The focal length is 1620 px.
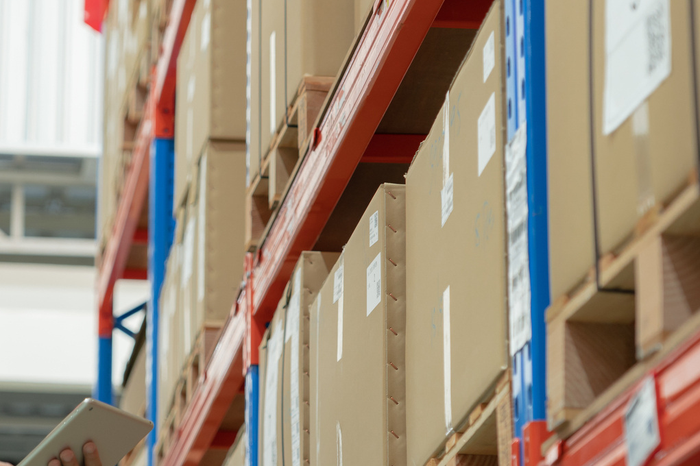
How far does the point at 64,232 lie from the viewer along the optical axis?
16.6 m

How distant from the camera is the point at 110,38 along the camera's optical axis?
1073 centimetres

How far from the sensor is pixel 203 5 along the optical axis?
19.9 feet

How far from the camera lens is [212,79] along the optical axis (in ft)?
19.0

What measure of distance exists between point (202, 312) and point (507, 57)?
3378 millimetres

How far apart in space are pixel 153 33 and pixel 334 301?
452 cm

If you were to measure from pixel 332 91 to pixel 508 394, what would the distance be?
1.62m

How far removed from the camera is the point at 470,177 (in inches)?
112

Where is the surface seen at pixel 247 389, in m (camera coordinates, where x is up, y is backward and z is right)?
(-0.48, -4.97, -0.32)

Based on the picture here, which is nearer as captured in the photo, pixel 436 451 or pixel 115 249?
pixel 436 451

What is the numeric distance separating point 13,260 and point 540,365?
13.5m

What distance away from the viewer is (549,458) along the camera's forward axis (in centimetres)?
240

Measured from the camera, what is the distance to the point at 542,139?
2.51 meters

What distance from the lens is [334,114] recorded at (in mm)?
4014

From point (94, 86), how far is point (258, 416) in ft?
35.8

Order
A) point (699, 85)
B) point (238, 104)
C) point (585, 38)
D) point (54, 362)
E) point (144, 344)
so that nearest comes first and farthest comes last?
point (699, 85), point (585, 38), point (238, 104), point (144, 344), point (54, 362)

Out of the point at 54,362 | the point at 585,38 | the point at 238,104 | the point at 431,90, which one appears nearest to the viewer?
the point at 585,38

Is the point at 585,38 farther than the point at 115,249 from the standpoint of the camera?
No

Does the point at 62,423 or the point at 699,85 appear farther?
the point at 62,423

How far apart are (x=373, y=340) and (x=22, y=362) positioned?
35.2ft

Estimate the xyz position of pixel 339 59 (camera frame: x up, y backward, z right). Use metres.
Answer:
(0.46, -4.33, -0.03)

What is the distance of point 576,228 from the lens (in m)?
2.31

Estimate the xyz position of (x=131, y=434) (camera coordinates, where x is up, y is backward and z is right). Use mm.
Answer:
(-396, -3154, -430)
